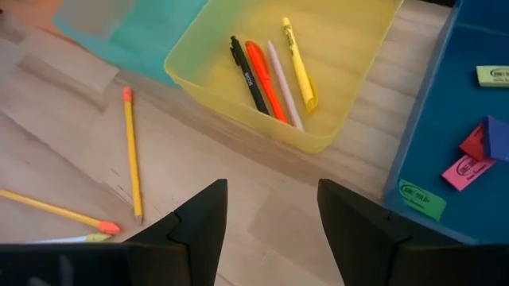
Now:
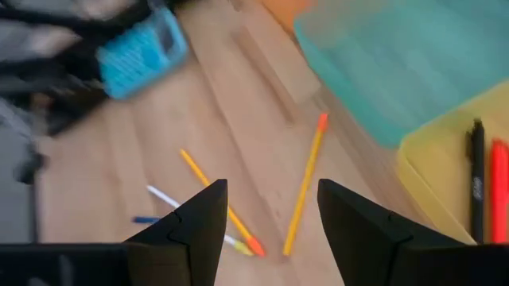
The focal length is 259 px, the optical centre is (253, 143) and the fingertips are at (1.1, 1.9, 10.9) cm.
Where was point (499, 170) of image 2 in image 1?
[255, 60]
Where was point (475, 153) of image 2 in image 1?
[239, 58]
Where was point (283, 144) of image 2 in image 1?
[102, 129]
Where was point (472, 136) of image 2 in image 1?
[233, 48]
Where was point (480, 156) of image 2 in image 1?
[243, 58]
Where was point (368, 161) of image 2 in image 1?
[174, 103]
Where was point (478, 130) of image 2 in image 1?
[234, 43]
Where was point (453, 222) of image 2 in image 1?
[239, 105]
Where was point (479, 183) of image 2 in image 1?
[248, 75]
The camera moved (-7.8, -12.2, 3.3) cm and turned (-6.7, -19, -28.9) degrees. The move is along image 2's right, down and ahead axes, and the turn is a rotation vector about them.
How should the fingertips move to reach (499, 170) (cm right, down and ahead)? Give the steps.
Same point in image 1: (255, 60)
Lens distortion: small
Corrected for the turn = (255, 60) rotated by (6.7, 19, 28.9) degrees = (398, 53)
Parallax in y = 53 - 170 = -117 px
Pixels from centre = 53 - 143 = -90 px
Depth = (focal length * move down - pixels from centre * move ahead) / parallax = (259 * (-12.2) - (-90) * 3.3) / (-117) = (-3159.8 - (-297)) / (-117) = -2862.8 / (-117) = 24.5 cm
Right of the camera ~ 23.5 cm
Down from the camera ~ 2.5 cm
Offset = (right, down, depth) - fingertips = (23.5, 2.5, 24.5) - (1.1, 1.9, 10.9) = (22.4, 0.6, 13.6) cm
If I closed now, would that point be between the fingertips? no
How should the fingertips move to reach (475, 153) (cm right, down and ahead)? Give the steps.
Same point in image 1: (239, 58)
Lens distortion: small
Corrected for the turn = (239, 58) rotated by (6.7, 19, 28.9) degrees = (382, 44)
Parallax in y = 44 - 153 = -109 px
Pixels from centre = 44 - 143 = -99 px
Depth = (focal length * move down - pixels from centre * move ahead) / parallax = (259 * (-12.2) - (-99) * 3.3) / (-109) = (-3159.8 - (-326.7)) / (-109) = -2833.1 / (-109) = 26.0 cm
Right of the camera ~ 22.5 cm
Down from the camera ~ 1.0 cm
Offset = (right, down, depth) - fingertips = (22.5, 1.0, 26.0) - (1.1, 1.9, 10.9) = (21.4, -0.9, 15.1) cm
If I closed now, would that point be between the fingertips? no
